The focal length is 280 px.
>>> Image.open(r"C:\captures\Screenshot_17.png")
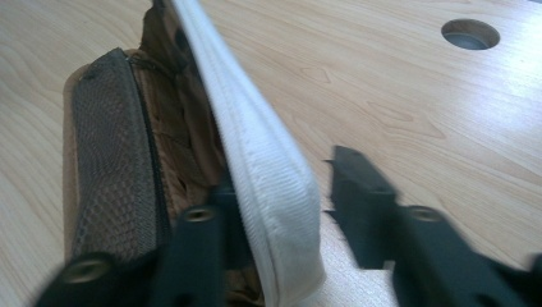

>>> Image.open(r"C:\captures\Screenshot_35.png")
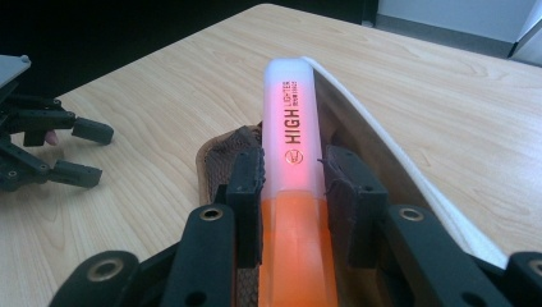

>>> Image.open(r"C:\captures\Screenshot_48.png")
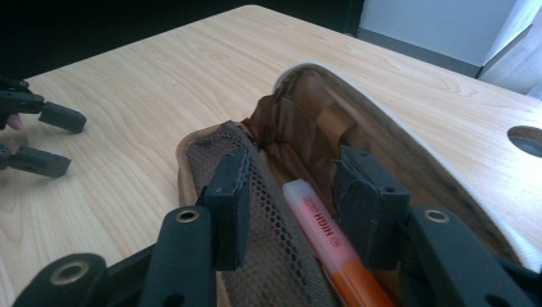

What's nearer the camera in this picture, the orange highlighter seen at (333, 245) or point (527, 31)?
orange highlighter seen at (333, 245)
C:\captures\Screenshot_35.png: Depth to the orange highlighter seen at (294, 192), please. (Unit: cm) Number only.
8.8
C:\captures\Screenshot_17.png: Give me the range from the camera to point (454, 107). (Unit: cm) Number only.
21.6
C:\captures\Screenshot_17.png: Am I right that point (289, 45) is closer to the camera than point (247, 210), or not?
no
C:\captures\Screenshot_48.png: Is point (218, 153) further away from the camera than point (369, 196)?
yes
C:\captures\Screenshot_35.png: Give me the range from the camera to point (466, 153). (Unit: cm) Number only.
25.2
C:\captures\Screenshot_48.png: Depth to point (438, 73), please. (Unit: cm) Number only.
38.1
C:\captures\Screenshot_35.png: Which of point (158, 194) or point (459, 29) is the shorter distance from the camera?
point (158, 194)
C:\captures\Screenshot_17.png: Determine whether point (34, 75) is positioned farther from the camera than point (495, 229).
yes
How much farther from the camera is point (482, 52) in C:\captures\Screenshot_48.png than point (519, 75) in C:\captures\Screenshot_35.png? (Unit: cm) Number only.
109.1
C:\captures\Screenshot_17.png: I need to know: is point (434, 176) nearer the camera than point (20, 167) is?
yes
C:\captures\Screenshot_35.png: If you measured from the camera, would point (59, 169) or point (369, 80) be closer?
point (59, 169)
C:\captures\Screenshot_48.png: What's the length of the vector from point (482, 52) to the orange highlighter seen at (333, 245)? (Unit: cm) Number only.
170.4
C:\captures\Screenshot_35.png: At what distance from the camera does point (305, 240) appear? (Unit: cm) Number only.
7.8
